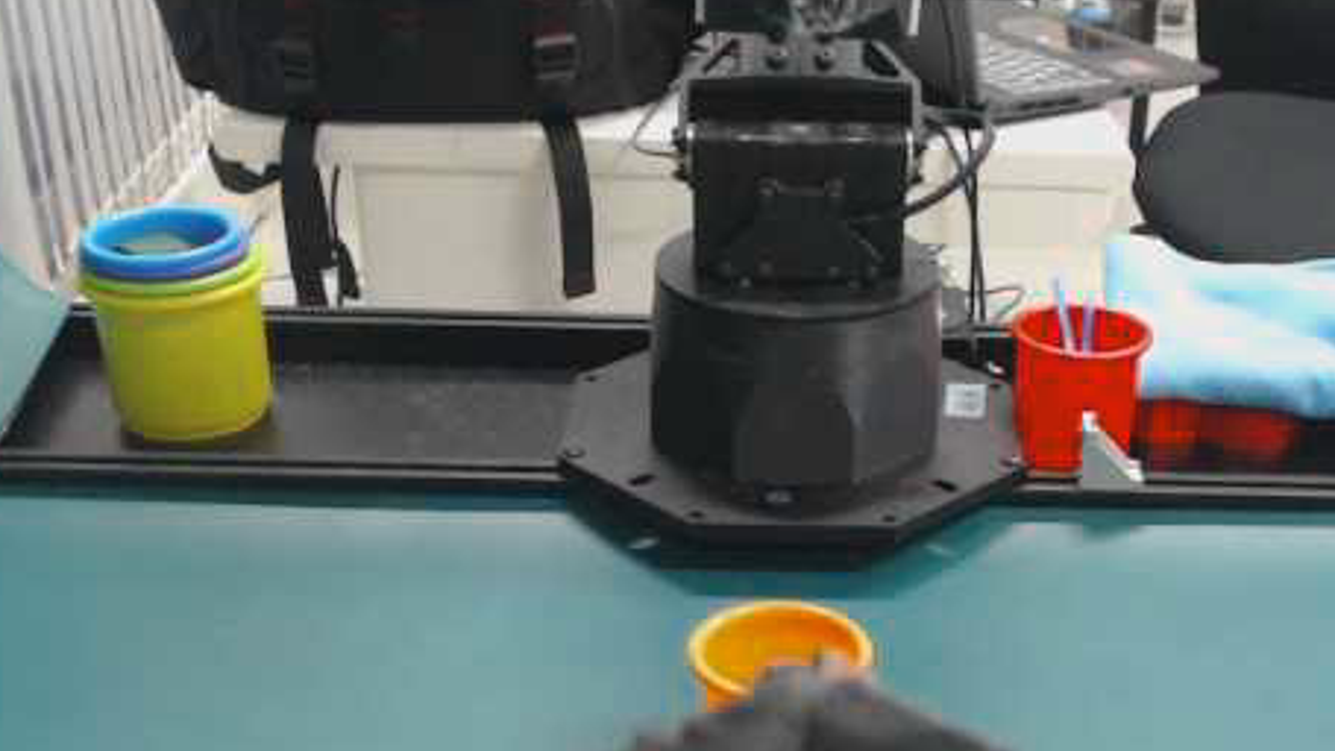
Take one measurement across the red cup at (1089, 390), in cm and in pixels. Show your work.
Actual size ≈ 5.5 cm
Opposite edges: (1013, 390), (1136, 390)
Apparent size = 1136 - 1013 = 123 px
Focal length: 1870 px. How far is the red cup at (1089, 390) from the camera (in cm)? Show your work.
Depth = focal length * actual size / apparent size = 1870 * 5.5 / 123 = 83.6 cm
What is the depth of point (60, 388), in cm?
94.2
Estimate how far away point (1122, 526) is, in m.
0.830
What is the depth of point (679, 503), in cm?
77.7
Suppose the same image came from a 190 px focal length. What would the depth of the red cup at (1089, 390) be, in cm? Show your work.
Depth = focal length * actual size / apparent size = 190 * 5.5 / 123 = 8.5 cm
